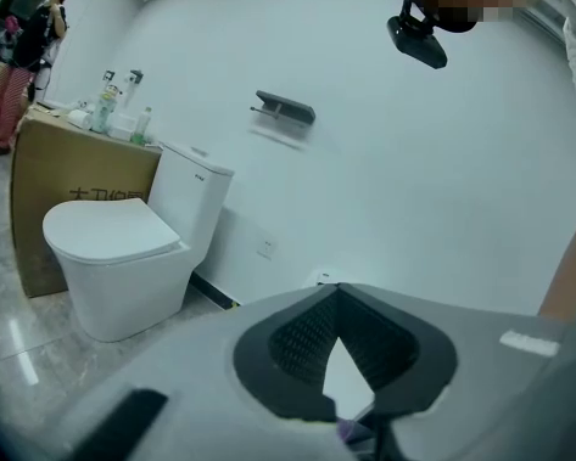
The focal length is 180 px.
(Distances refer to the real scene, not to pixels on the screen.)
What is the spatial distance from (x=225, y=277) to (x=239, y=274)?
9.4 cm

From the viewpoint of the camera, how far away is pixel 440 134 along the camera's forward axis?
0.545 m

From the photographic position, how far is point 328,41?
64.1 centimetres

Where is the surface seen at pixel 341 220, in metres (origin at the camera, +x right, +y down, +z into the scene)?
(0.224, -0.038, 0.757)

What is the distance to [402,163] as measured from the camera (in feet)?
2.069

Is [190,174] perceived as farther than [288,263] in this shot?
No

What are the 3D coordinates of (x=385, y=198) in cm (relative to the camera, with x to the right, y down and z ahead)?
(39.8, -12.3, 68.0)

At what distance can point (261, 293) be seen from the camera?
94.6cm

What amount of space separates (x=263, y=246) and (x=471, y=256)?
3.165 feet

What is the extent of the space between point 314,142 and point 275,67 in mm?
511

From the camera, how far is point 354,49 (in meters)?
0.603

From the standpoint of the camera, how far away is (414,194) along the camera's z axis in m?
0.632

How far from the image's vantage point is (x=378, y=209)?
0.697 meters

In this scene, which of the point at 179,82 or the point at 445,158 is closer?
the point at 445,158

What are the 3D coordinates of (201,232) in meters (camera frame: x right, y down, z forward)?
(-0.352, 0.017, 0.755)

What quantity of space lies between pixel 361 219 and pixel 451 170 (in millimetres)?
458

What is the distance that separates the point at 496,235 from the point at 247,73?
1.538 m

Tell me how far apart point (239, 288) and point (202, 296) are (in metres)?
0.266

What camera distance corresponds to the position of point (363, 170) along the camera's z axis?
694 millimetres

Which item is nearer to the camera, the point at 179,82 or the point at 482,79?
the point at 482,79

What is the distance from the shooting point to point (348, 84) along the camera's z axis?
65.0 cm
